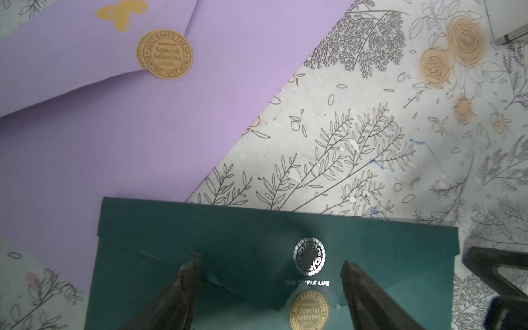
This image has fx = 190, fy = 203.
[request] To crop this photo so the envelope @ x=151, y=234 is cut out but the round gold seal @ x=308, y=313 stays in, which side should be trimmed: right or left?
[reply] Left
[request] A crop window starts centred on the image; to move it farther from the envelope, should it slide left or right?
[reply] Right
[request] With y measured upward from the image's bottom edge, which of the round gold seal or the envelope comes first when sorting by y ascending?
[reply] The round gold seal
